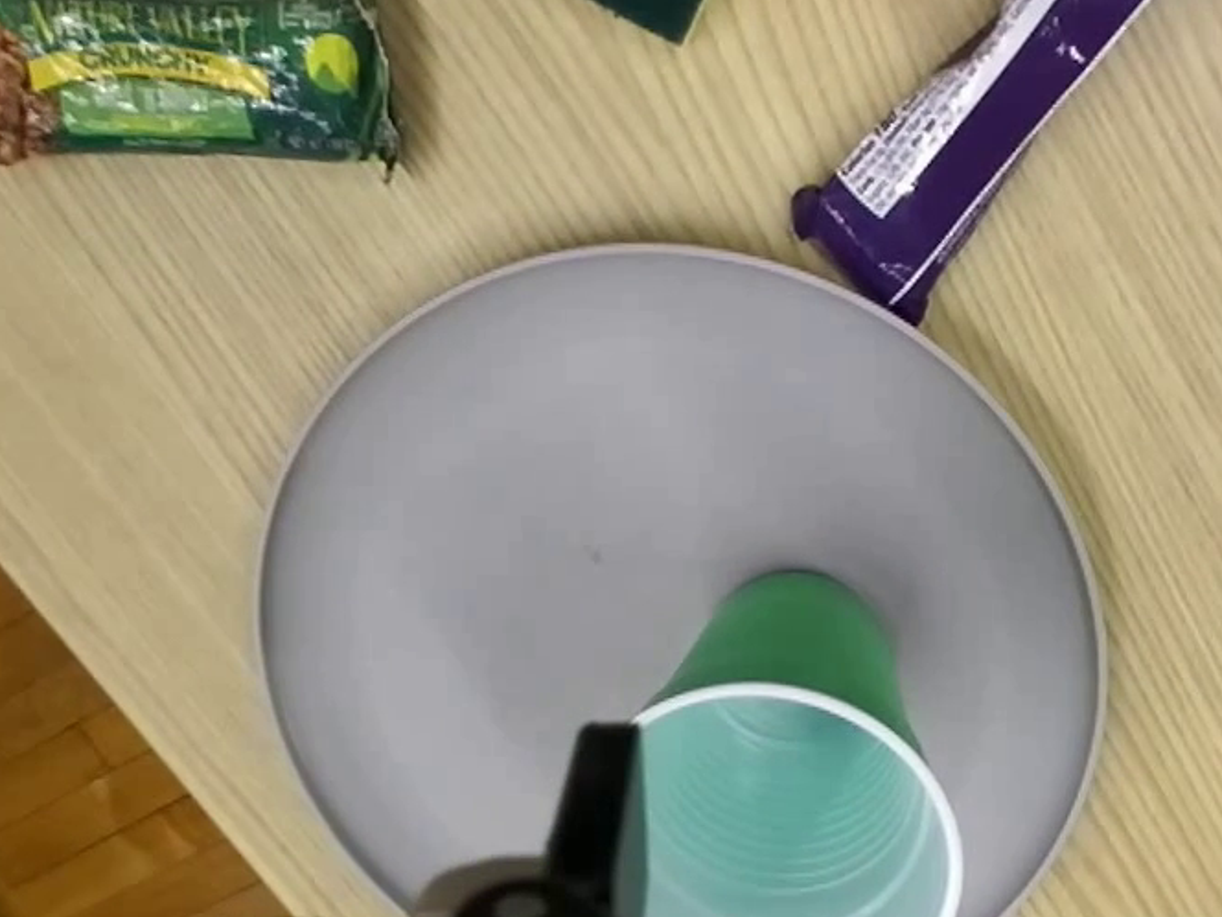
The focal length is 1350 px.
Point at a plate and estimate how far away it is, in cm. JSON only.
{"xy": [646, 424], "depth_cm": 39.5}
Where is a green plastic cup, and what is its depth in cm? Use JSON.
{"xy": [803, 884], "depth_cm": 35.9}
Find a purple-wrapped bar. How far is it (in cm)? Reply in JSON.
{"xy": [893, 212], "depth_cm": 35.0}
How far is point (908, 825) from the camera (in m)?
0.330
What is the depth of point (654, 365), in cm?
38.8
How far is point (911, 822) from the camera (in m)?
0.327
